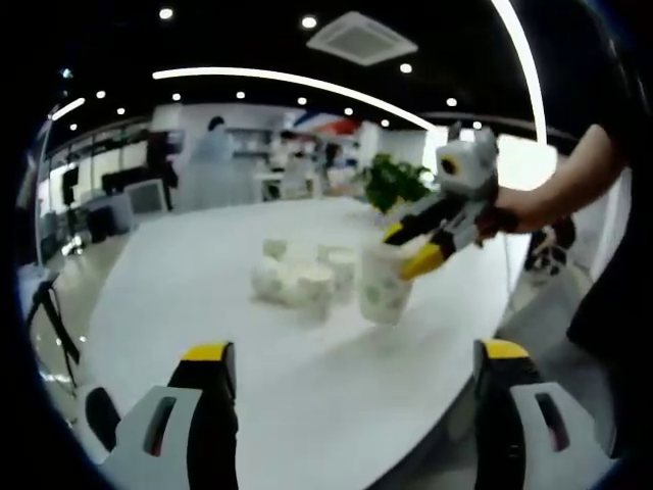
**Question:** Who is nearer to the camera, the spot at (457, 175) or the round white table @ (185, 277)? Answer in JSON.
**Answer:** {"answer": "spot at (457, 175)"}

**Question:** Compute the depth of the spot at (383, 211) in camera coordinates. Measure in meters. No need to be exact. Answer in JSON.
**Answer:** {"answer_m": 0.88}

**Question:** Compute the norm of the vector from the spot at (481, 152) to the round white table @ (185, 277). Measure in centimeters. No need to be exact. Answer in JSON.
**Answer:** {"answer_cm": 58}

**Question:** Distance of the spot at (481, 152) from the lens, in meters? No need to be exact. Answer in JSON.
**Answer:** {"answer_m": 0.20}

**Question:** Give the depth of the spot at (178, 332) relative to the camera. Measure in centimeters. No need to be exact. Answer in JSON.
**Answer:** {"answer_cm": 25}

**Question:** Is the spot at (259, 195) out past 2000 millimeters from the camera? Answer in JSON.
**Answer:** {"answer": true}

